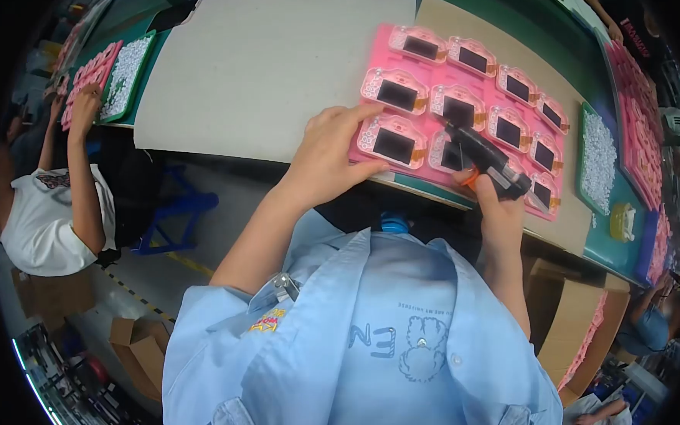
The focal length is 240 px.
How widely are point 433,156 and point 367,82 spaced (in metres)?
0.127

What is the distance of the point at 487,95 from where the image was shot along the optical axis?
26.8cm

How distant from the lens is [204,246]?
114.1cm

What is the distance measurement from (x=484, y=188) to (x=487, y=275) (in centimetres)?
14.0

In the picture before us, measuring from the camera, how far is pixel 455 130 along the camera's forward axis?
21.5 centimetres

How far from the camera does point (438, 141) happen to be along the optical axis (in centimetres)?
27.1

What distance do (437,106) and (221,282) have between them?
37.8 cm

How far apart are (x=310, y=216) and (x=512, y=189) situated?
35.5 cm

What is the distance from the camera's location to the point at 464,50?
0.848ft

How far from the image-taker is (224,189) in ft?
3.468

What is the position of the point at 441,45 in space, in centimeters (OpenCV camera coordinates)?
(14.5, -24.8, 25.8)

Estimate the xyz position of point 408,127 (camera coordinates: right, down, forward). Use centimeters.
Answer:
(8.6, -10.9, 27.9)

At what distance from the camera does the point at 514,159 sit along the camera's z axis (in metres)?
0.263

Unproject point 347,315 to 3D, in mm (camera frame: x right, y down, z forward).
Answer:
(5, 75, 160)

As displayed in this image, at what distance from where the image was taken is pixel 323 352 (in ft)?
0.456

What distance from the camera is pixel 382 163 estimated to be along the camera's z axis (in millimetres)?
269
